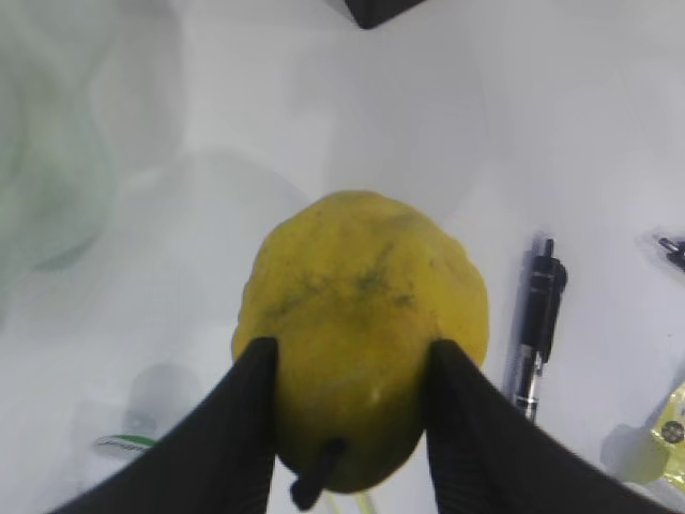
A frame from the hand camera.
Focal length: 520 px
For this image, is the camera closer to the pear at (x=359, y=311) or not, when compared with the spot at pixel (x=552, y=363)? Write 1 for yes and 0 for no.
1

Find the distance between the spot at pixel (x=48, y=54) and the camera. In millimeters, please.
Estimated at 242 millimeters.

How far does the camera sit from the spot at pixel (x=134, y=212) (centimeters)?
24.5 centimeters or so.

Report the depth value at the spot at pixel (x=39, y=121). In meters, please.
0.243 meters, roughly.

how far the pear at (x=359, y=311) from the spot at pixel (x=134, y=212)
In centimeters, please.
About 17.1 centimeters, straight-line.

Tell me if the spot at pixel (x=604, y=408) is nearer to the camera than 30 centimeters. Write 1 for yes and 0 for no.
1

